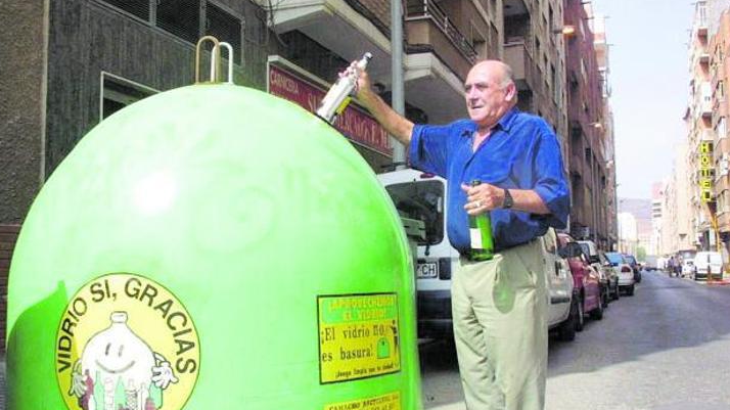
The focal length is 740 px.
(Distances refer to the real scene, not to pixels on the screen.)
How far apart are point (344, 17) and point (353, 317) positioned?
10.5 meters

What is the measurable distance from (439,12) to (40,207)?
16.1 m

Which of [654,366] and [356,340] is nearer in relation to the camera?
[356,340]

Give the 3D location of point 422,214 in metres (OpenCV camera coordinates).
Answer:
(0.56, 0.09, 7.08)

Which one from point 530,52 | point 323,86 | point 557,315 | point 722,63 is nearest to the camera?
point 557,315

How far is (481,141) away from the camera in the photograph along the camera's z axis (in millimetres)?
3151

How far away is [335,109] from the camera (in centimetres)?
265

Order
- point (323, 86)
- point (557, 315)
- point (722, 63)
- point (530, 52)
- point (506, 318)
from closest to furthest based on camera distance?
1. point (506, 318)
2. point (557, 315)
3. point (323, 86)
4. point (530, 52)
5. point (722, 63)

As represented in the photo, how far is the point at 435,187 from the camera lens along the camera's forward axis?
715cm

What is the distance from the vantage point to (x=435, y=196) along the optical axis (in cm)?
713

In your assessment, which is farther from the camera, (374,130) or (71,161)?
(374,130)

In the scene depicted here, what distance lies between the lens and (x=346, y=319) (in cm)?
207

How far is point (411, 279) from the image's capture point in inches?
95.0

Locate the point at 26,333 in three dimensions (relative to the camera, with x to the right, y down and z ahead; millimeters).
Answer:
(-963, 366, 2114)

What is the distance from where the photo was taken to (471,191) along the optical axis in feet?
8.55

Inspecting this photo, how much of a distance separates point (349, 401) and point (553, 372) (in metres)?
5.60

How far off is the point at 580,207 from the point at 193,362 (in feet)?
158

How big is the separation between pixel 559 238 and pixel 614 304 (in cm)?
1109

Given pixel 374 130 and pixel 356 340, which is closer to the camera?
pixel 356 340

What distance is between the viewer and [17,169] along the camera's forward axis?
7.13 m

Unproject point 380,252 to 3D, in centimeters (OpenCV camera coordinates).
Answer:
(5, 14, 221)

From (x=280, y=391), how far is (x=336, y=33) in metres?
11.3

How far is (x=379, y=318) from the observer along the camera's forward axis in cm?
219
